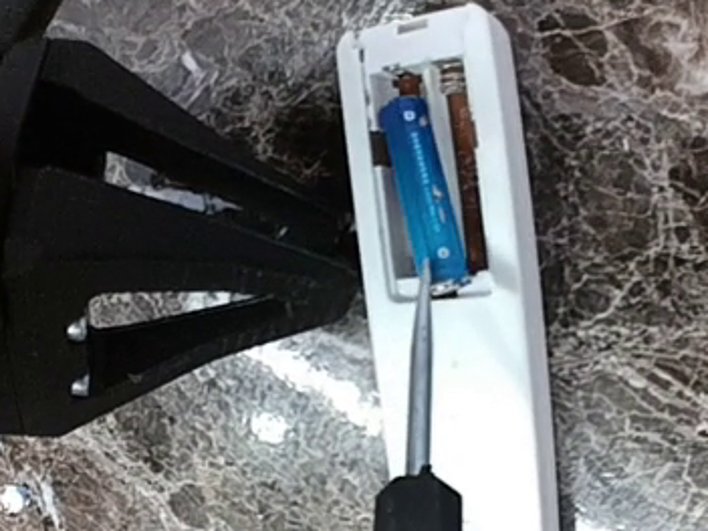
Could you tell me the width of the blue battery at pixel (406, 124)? Looks like 1.0 cm.
